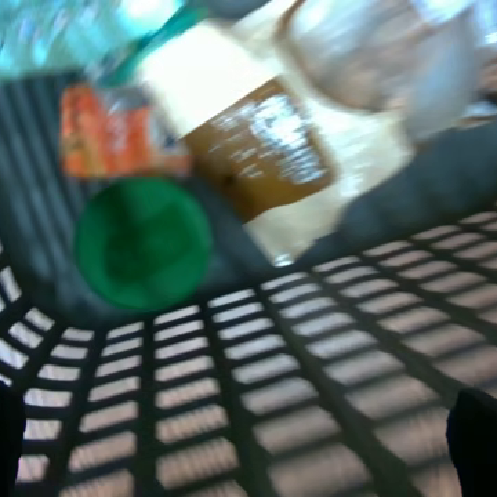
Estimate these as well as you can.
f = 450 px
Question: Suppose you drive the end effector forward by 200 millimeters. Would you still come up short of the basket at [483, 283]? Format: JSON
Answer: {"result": false}

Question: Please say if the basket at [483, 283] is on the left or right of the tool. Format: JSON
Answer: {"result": "right"}

